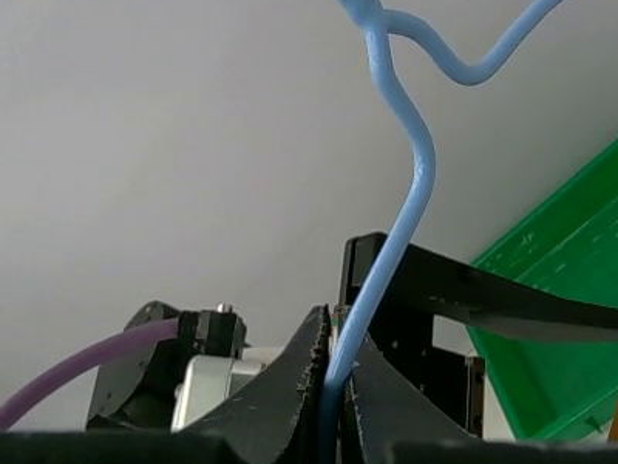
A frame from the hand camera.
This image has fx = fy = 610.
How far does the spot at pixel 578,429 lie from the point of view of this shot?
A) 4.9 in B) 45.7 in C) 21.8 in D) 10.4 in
C

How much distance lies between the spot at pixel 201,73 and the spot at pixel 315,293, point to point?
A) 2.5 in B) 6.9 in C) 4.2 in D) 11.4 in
D

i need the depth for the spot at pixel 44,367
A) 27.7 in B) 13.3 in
A

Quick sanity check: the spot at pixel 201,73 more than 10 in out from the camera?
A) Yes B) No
A

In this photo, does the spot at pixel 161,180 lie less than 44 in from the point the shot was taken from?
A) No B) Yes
B

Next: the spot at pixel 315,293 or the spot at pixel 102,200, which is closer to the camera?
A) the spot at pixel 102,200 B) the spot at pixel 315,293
A

